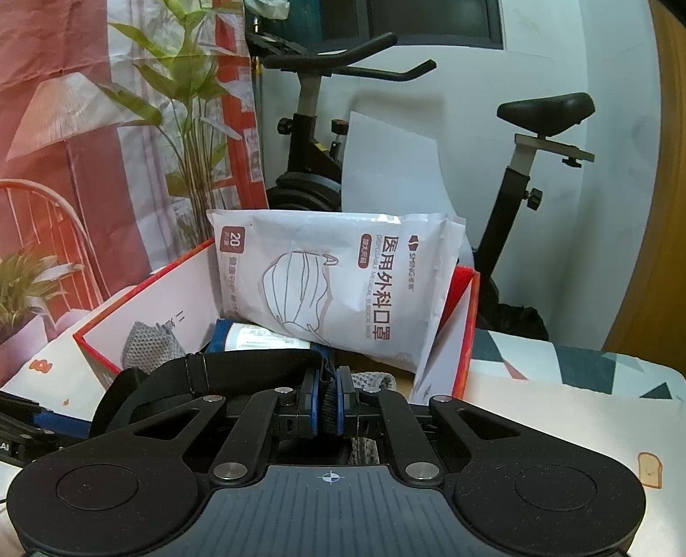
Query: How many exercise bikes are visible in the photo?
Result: There is one exercise bike visible.
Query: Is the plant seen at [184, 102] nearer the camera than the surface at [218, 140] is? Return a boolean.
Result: True
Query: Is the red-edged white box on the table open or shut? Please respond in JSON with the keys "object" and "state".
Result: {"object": "red-edged white box", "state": "open"}
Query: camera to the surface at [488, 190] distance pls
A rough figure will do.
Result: 37 in.
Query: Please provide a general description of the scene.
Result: A black gripper extends over a table towards a red-edged white box that holds a white package with Chinese lettering and several other items. Behind the table, an exercise bike stands near a pale wall with a dark window. On the left hangs a red and white fabric backdrop depicting plants, a lamp and a chair.
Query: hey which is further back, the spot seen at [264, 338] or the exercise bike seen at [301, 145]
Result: The exercise bike.
